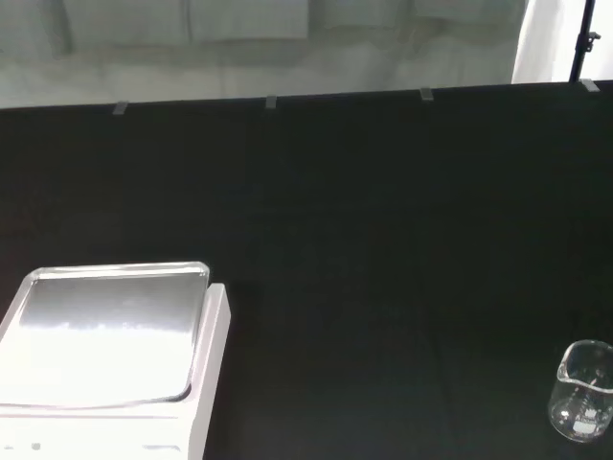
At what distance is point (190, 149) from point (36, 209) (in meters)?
0.235

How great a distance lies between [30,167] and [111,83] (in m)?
0.364

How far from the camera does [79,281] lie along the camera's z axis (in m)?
0.605

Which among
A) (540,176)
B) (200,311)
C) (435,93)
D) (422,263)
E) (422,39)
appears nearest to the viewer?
(200,311)

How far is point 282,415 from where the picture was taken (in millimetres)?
547

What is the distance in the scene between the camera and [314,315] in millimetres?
638

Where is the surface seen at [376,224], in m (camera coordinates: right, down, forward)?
(0.087, -0.008, 0.753)

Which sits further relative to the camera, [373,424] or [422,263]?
[422,263]

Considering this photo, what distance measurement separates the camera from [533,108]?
968 mm

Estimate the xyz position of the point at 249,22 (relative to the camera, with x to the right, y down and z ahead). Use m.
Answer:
(-0.113, -0.396, 1.117)

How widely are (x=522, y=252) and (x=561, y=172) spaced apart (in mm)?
192

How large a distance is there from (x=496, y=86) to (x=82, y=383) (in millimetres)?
833

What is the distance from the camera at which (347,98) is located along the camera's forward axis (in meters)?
1.021

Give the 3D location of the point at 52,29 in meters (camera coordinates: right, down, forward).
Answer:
(-0.486, -0.382, 1.118)

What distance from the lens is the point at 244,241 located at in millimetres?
739

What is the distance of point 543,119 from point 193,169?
556mm

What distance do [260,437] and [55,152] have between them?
1.990 feet

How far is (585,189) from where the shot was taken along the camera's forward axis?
0.794 metres

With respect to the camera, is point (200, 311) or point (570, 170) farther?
point (570, 170)

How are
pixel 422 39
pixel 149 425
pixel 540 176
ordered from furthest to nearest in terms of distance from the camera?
pixel 422 39
pixel 540 176
pixel 149 425

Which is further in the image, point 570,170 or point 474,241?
point 570,170

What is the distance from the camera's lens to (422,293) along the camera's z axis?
658mm

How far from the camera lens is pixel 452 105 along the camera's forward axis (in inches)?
38.84
